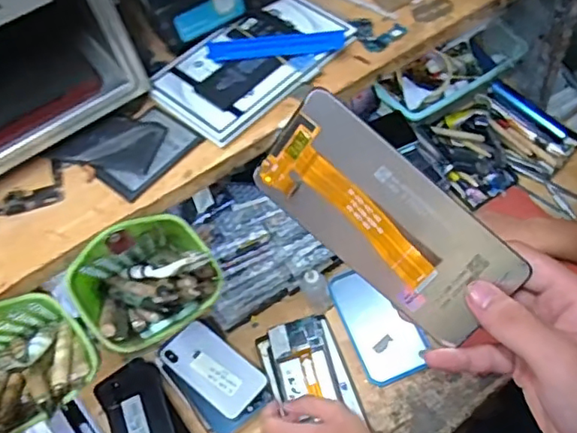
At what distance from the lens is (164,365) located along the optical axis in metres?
0.791

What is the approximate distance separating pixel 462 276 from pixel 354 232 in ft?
0.219

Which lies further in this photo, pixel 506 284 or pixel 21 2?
pixel 21 2

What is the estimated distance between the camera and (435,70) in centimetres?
103.2

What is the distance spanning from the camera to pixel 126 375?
31.97 inches

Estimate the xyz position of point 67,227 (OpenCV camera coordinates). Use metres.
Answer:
(-0.164, 0.010, 0.467)

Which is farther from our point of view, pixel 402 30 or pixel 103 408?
pixel 103 408

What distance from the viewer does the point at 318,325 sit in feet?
2.628

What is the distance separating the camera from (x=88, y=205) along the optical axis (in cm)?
47.6

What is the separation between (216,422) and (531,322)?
55.1 centimetres

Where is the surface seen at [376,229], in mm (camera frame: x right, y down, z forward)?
(50, 8, 324)

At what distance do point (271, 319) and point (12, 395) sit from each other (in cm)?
42.7

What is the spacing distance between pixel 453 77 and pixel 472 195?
22.5cm

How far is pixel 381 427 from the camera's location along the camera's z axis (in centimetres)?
73.1

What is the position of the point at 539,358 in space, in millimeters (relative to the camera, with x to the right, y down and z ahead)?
(126, 71, 270)

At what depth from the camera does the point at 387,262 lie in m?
0.321

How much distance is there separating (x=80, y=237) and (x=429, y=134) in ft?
1.963

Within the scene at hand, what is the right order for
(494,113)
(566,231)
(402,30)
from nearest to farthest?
(402,30) < (566,231) < (494,113)

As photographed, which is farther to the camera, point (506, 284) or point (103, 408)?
point (103, 408)

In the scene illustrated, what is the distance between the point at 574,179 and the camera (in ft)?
2.956

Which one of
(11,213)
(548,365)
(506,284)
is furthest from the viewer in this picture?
(11,213)

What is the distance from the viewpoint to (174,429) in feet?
2.497

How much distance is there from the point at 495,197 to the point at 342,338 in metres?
0.342
